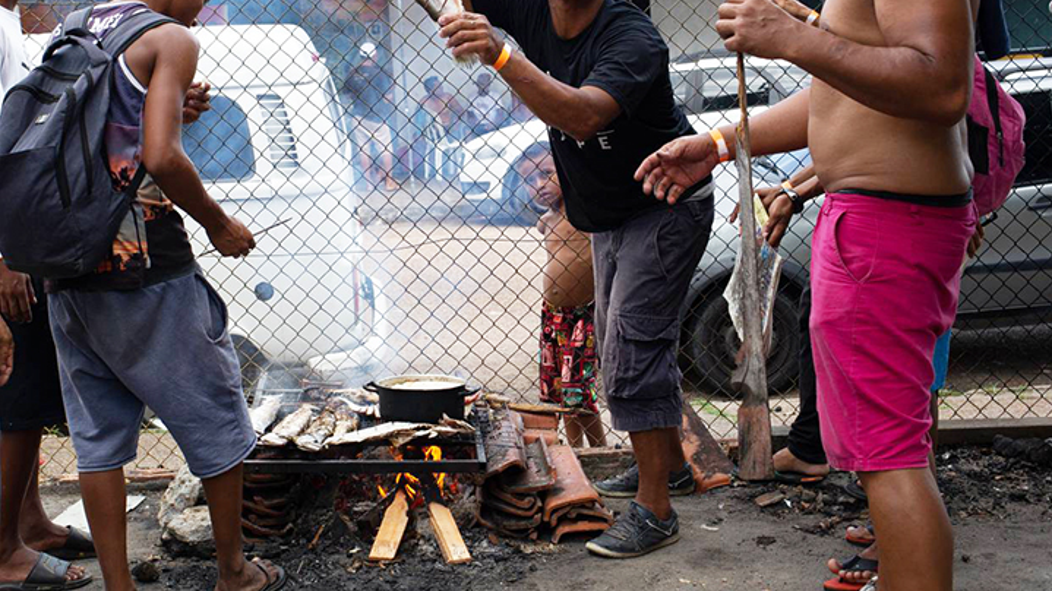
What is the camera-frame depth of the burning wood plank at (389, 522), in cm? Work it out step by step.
Opposite edges: (404, 493), (379, 562)
Actual size parallel to the image plane: about 25.3 cm
Size in the image = sqrt((404 - 379)^2 + (562 - 493)^2) = 73 px
Focal length: about 1240 px
Distance from the camera = focal length * actual size / size in the image = 1240 * 25.3 / 73 = 429.8 cm
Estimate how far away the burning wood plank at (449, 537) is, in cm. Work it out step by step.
Opposite edges: (432, 502), (460, 563)
Actual size parallel to the image plane: about 23.4 cm
Size in the image = sqrt((460 - 432)^2 + (563 - 502)^2) = 67 px
Distance from the camera = focal length * actual size / size in the image = 1240 * 23.4 / 67 = 433.1 cm
